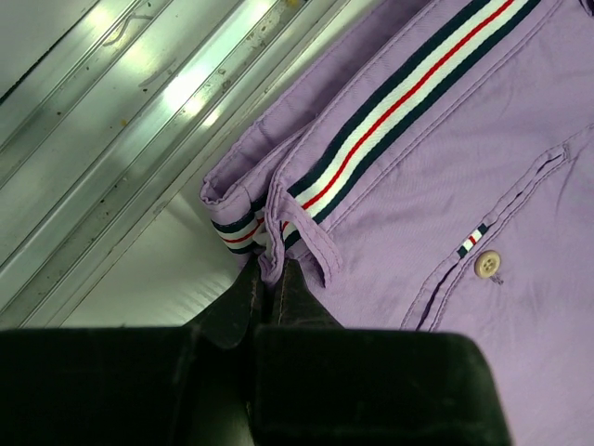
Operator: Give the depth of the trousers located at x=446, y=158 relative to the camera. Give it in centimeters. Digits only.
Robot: 16.7
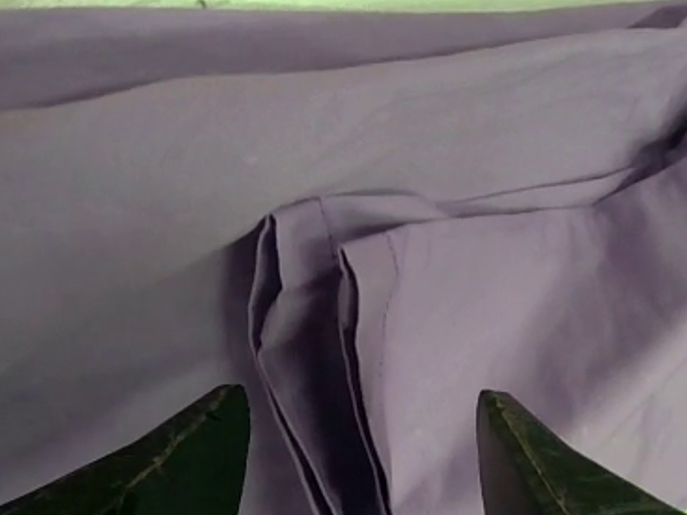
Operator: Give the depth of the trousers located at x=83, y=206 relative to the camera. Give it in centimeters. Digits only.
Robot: 14.1
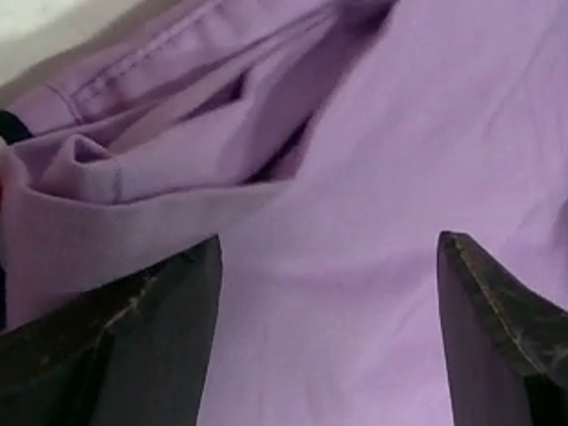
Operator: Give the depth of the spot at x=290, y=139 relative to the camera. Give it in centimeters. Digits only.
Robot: 17.1
